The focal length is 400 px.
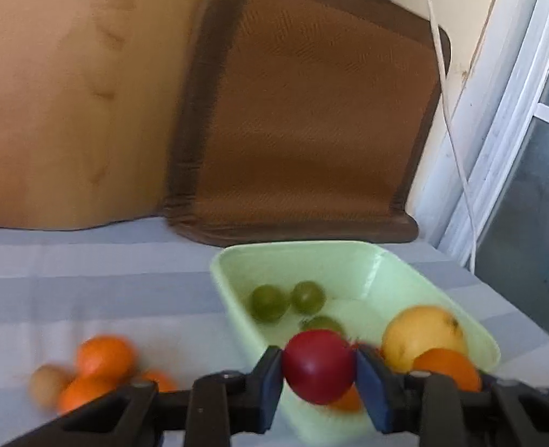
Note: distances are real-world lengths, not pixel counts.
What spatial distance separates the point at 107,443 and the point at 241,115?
1.304ft

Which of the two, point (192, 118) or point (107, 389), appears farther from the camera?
point (192, 118)

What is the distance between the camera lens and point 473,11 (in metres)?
0.503

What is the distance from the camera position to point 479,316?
0.379 meters

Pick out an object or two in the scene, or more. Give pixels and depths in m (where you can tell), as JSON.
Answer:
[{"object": "yellow fruit", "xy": [423, 334], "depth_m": 0.239}, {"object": "orange", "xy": [447, 368]}, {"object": "blue striped cloth", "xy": [17, 301], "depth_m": 0.254}, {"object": "cardboard sheet", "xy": [17, 52], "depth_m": 0.284}, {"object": "red plum", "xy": [317, 366], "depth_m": 0.138}, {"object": "white cable", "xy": [443, 105]}]

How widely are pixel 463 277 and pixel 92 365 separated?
435 mm

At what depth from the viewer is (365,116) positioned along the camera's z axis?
1.634 feet

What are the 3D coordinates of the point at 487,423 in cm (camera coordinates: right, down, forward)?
(5.1, 4.8, 7.9)

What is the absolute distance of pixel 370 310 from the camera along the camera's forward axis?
0.341 metres

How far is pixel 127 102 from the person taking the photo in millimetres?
360

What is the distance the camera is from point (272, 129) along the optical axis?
451mm

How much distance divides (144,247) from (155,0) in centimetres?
23.5

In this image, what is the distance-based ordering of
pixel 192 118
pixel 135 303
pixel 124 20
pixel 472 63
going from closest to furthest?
pixel 135 303 < pixel 124 20 < pixel 192 118 < pixel 472 63

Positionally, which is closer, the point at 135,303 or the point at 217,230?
the point at 135,303

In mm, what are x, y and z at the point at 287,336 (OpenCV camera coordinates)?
(9, 84, 291)

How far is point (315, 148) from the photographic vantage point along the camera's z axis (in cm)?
49.1

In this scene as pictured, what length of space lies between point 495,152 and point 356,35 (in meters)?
0.280

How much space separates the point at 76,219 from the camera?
1.238 feet
